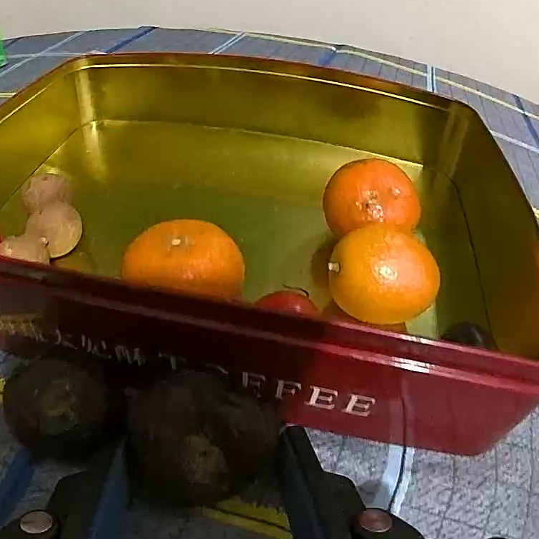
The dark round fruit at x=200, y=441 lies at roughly 10cm from the camera.
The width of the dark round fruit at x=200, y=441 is 4cm.
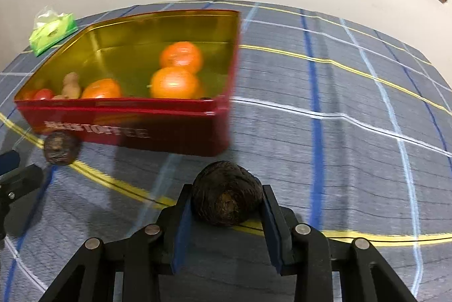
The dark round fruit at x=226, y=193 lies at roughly 10cm from the camera.
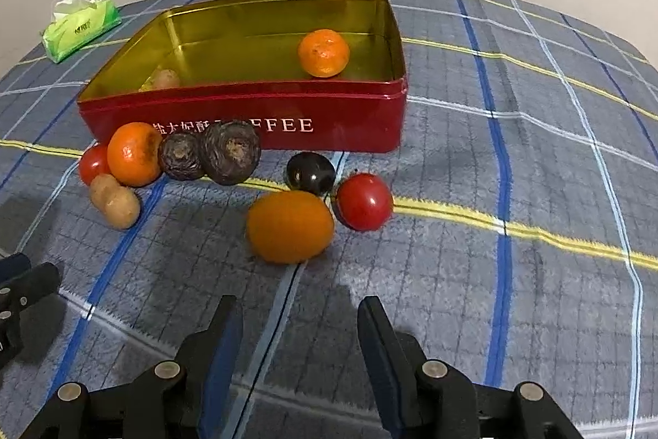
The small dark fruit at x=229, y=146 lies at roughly 19cm from the camera.
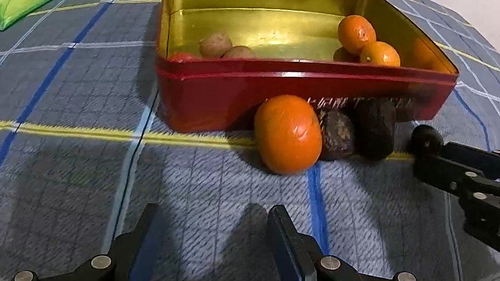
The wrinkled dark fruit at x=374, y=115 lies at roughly 14cm from the camera.
